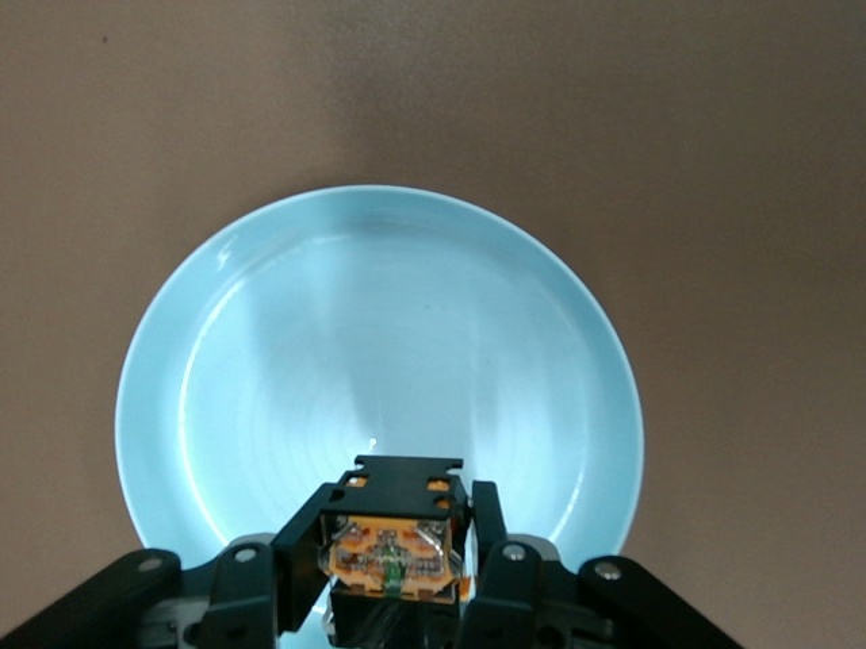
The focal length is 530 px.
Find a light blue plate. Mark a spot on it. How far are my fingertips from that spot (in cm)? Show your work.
Where the fingertips would meet: at (404, 528), depth ~ 16.4 cm
Light blue plate: at (389, 321), depth ~ 19.0 cm
Ahead = object depth - fingertip depth = 19.0 - 16.4 = 2.6 cm
Right of the fingertips ~ -0.7 cm
Down from the fingertips ~ -6.6 cm
Distance = sqrt(ahead**2 + right**2 + down**2) = sqrt(2.6**2 + (-0.7)**2 + (-6.6)**2) = 7.1 cm
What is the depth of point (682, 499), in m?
0.20
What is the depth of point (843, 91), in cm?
18.0
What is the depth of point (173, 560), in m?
0.11
